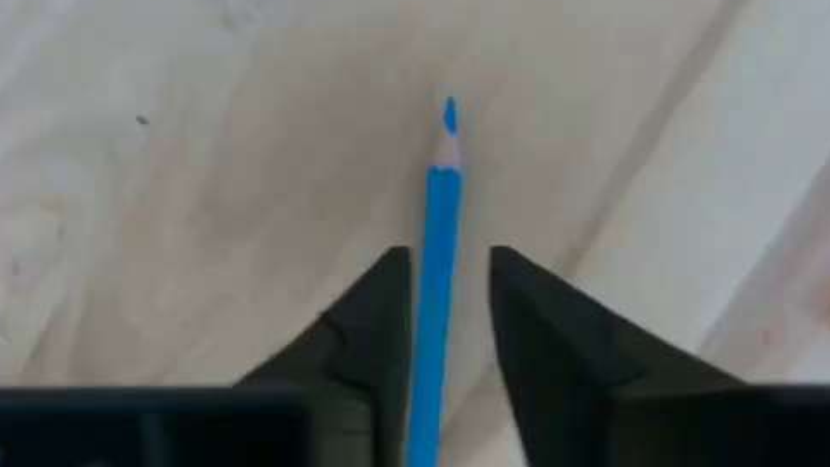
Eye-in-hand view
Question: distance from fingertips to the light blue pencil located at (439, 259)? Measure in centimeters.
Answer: approximately 1.6 cm

